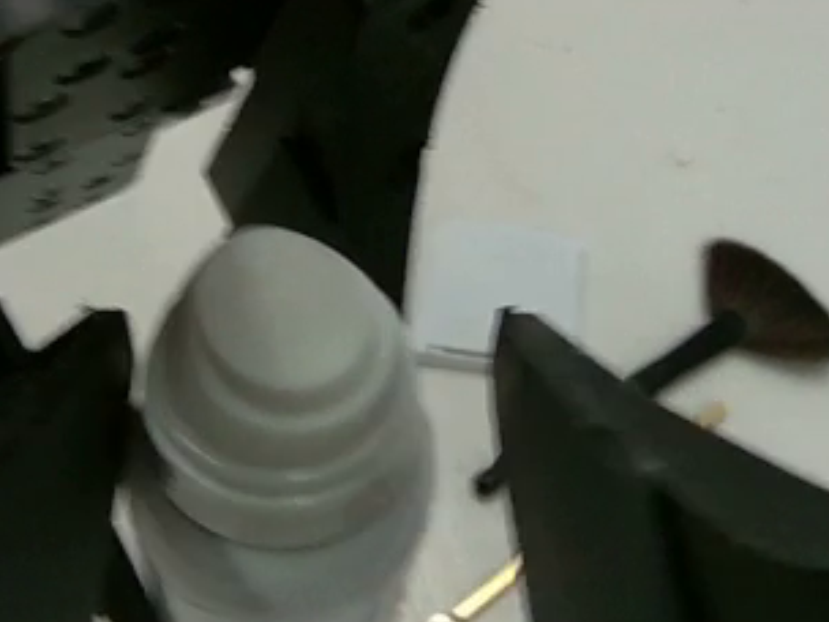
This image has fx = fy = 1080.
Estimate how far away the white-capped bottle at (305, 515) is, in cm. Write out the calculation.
Physical span ≈ 4.0 cm
Edges: (122, 479), (422, 538)
Span in the image = √((422 − 122)² + (538 − 479)²) = 306 px
Distance = focal length × physical span ÷ span in the image = 1080 × 4.0 ÷ 306 = 14.1 cm
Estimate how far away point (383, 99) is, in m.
0.145
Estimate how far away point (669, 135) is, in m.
0.569
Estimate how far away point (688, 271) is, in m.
0.521
